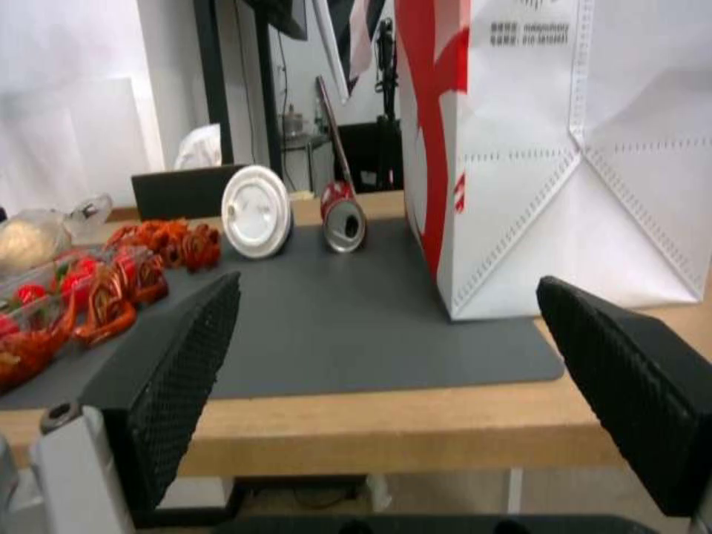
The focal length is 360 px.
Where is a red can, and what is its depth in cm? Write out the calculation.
Position in the image: (342, 213)
Edges: (322, 219), (363, 213)
Apparent size = sqrt((363 - 322)^2 + (219 - 213)^2) = 41 px
Real size: about 5.3 cm
Distance = focal length * real size / apparent size = 360 * 5.3 / 41 = 46.5 cm
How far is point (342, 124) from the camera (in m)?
2.673
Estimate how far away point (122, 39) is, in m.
0.773
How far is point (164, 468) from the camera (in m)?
0.075
